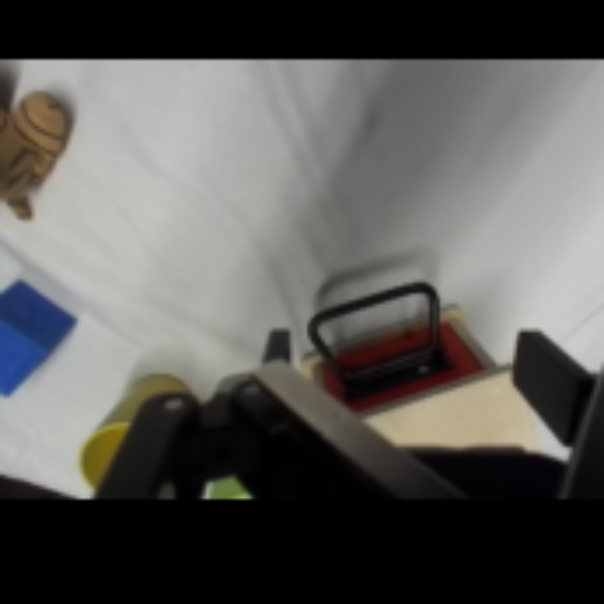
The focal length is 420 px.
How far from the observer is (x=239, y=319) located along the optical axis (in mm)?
382

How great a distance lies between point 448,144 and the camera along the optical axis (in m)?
0.33

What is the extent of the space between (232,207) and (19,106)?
0.512 ft

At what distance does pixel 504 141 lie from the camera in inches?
12.85

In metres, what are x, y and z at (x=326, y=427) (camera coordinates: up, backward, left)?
(-0.026, -0.088, -0.005)

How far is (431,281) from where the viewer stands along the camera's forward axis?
37.3 cm

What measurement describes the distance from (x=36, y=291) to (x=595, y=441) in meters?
0.40

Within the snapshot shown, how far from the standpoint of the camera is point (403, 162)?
33.1cm

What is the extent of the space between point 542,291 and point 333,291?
0.636 ft

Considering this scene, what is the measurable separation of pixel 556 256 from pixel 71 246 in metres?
0.41

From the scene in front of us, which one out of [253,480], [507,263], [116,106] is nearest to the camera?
[253,480]

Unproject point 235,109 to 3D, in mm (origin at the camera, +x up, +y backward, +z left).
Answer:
(144, -312, 49)

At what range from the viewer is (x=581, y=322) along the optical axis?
394 mm

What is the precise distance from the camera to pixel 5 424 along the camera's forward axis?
0.42 meters

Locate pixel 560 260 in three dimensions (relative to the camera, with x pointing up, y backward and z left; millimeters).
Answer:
(38, -368, -232)

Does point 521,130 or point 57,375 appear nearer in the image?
point 521,130

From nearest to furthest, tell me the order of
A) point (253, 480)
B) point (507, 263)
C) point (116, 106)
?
point (253, 480) < point (116, 106) < point (507, 263)

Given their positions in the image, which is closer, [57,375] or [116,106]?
[116,106]

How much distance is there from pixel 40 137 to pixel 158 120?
0.08 m

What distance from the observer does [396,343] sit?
378 mm

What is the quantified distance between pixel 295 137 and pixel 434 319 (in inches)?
7.41

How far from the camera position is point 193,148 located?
0.32 metres
